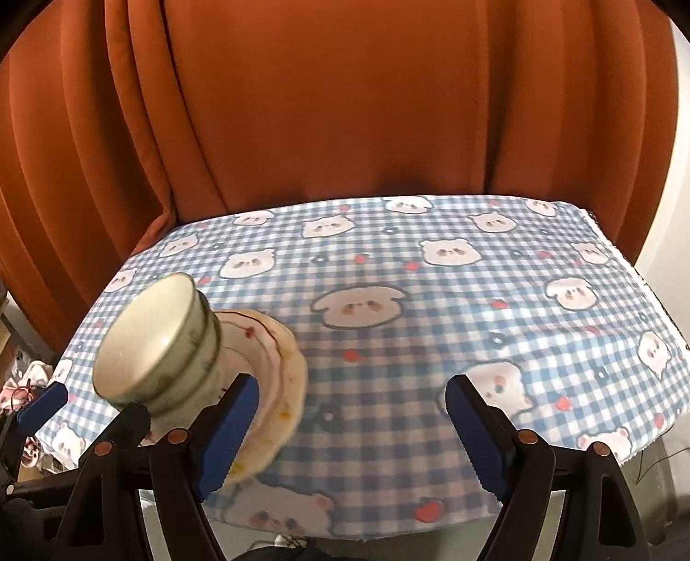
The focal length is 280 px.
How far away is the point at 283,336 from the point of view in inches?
11.07

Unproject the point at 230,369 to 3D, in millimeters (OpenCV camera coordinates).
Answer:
(-120, 91, 270)

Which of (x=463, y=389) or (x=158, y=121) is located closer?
(x=463, y=389)

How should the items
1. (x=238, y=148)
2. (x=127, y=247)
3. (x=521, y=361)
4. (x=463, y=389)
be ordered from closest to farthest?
1. (x=463, y=389)
2. (x=521, y=361)
3. (x=238, y=148)
4. (x=127, y=247)

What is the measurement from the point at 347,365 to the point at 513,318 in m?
0.224

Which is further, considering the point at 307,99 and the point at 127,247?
the point at 127,247

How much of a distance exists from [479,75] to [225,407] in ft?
2.053

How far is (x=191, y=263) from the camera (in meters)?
0.495

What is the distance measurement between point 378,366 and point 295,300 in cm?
15.4

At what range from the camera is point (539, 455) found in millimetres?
55

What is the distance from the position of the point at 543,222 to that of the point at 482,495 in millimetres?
576

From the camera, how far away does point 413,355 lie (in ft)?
0.982

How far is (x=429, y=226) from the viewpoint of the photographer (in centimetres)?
51.6

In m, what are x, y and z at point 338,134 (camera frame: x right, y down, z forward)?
(-0.015, -0.298, 0.526)

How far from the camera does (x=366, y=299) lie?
375 mm

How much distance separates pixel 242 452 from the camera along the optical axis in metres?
0.184

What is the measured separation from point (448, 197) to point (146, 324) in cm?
59.8

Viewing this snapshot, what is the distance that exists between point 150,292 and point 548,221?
0.730 m

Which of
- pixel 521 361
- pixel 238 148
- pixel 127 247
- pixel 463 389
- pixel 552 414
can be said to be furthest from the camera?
pixel 127 247

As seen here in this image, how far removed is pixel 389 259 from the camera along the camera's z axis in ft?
1.447

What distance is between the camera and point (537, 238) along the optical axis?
470 mm

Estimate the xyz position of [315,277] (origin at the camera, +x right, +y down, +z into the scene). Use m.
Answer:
(-0.045, -0.004, 0.422)

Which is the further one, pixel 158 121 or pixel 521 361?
pixel 158 121
